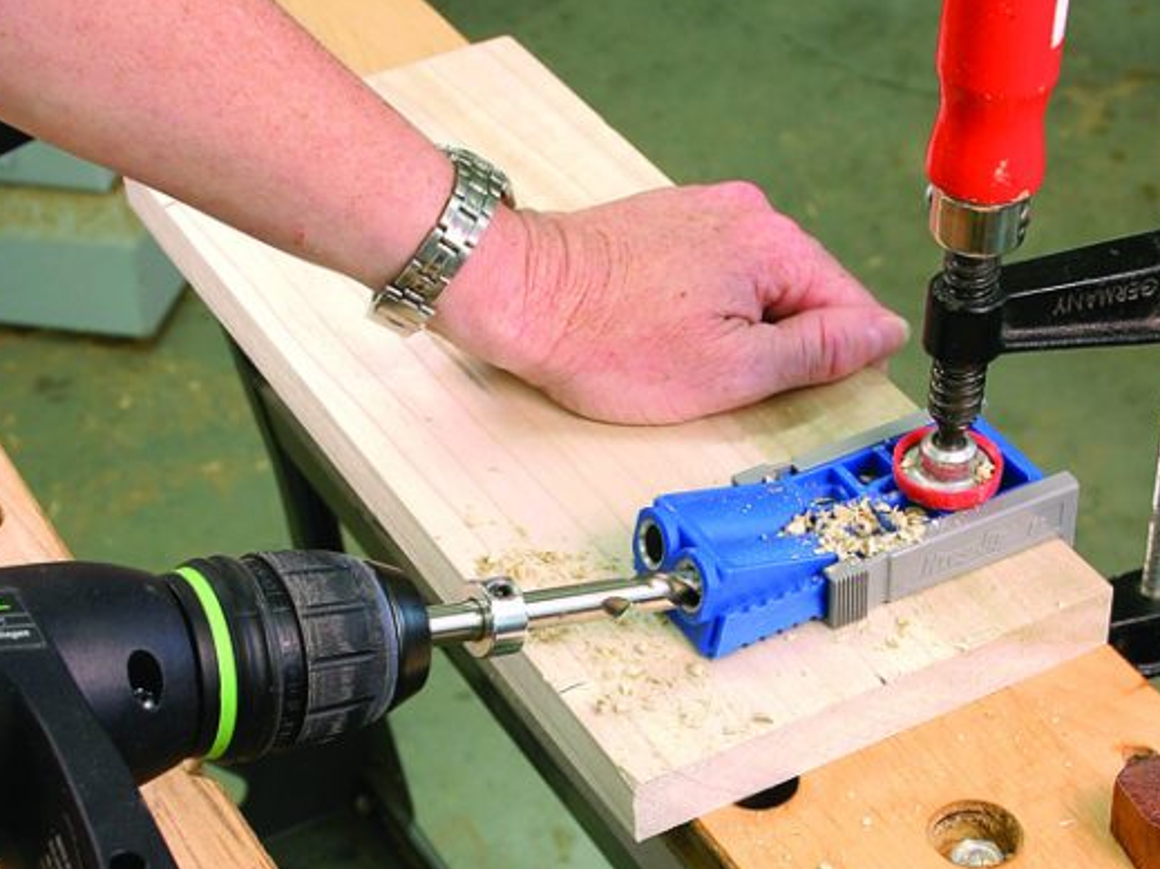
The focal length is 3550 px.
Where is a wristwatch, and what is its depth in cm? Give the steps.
Position in the image: (443, 244)
Edges: (394, 327), (495, 164)
Apparent span = √((495 − 394)² + (327 − 164)²) = 192 px
Actual span ≈ 6.6 cm
Depth = focal length × actual span ÷ apparent span = 3550 × 6.6 ÷ 192 = 122.0 cm
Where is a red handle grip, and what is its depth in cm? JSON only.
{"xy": [1006, 5], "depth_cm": 100.7}
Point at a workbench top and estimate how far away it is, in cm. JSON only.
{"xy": [756, 709], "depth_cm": 110.3}
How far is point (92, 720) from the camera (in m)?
0.991
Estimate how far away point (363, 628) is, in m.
1.049
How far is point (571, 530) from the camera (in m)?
1.178
